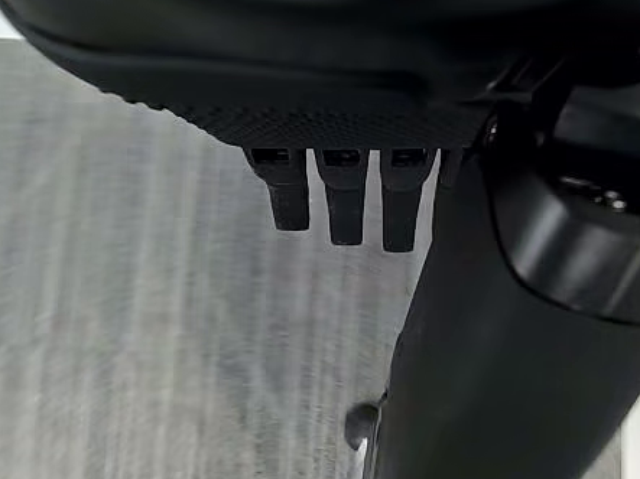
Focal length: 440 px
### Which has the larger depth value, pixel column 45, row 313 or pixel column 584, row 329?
pixel column 45, row 313

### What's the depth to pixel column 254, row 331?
about 0.559 meters

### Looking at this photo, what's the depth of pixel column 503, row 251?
about 0.060 meters

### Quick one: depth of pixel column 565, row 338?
about 0.061 meters

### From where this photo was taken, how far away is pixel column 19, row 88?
about 0.610 meters

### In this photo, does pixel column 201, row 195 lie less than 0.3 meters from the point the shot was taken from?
nope

